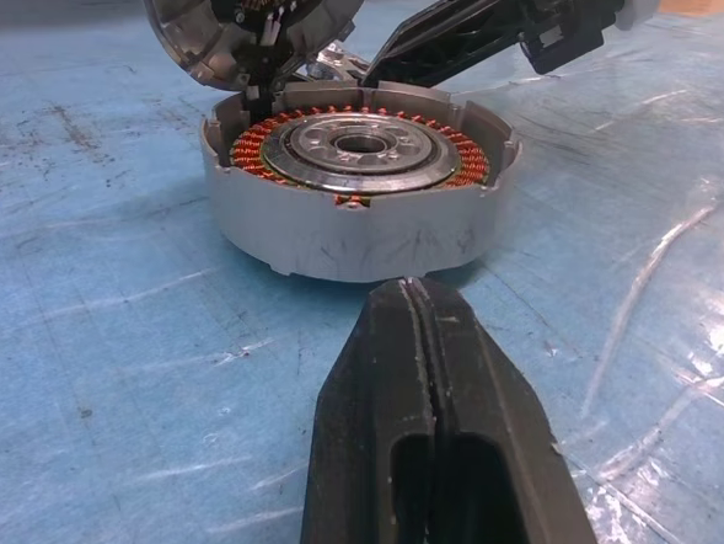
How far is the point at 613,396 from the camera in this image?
115mm

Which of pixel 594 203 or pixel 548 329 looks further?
pixel 594 203

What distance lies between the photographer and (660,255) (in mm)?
162

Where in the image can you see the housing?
(357, 195)

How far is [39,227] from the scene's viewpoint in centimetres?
15.1

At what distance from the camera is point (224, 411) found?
0.333 feet

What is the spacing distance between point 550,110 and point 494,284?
168mm

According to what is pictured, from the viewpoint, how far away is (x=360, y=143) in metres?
0.157

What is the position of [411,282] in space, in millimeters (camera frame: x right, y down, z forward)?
(9, 2, 93)

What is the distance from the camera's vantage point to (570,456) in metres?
0.102

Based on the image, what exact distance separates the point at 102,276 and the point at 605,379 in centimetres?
13.5

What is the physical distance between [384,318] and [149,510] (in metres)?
0.054

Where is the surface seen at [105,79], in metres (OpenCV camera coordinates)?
(-0.145, -0.109, 0.268)

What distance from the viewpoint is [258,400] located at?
0.104 m

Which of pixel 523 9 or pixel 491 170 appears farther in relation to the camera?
pixel 523 9

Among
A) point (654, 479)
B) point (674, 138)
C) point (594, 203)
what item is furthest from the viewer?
point (674, 138)

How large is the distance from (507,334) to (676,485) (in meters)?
0.048

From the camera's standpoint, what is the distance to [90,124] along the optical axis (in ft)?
0.710
